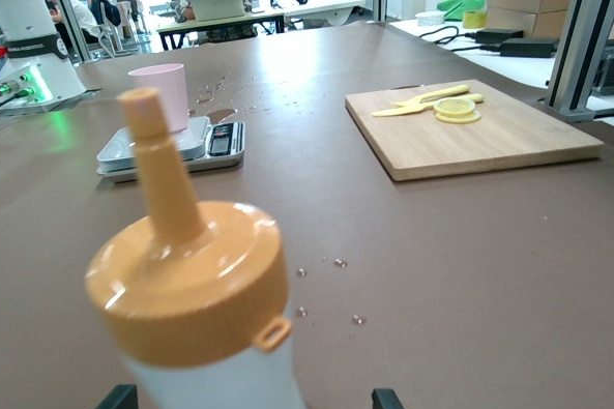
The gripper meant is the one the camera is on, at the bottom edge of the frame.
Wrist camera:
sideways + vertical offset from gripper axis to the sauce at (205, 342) left 0.8 centimetres, then up 4.6 centimetres
